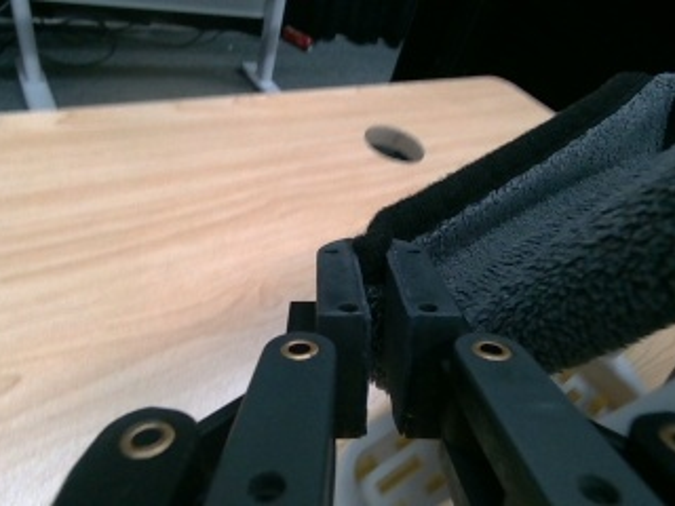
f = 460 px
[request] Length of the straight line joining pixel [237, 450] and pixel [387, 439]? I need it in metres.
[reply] 0.135
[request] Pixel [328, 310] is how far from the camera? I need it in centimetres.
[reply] 8.0
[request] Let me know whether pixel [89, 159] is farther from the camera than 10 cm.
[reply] Yes
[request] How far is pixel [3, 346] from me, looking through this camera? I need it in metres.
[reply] 0.167
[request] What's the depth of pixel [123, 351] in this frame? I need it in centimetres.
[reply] 18.0
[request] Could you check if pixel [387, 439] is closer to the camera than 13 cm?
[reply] No
